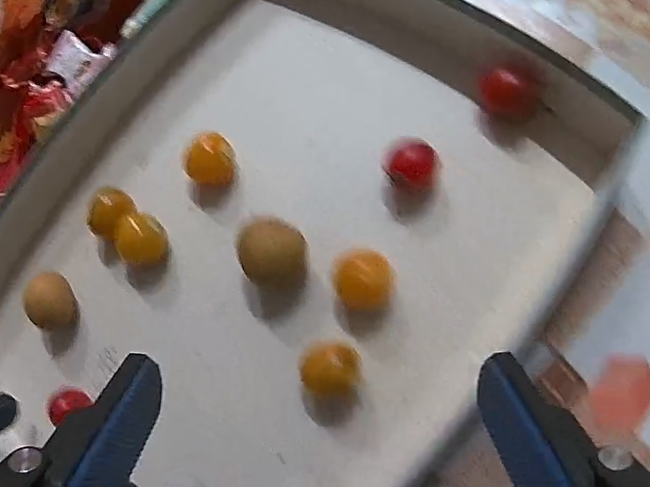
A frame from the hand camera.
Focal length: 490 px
deeper object, the red tomato at [410, 163] vs the tray at [301, 50]: The tray.
the brown fruit at [271, 245] est. width: 0.025 m.
true width of the red tomato at [410, 163]: 0.020 m.
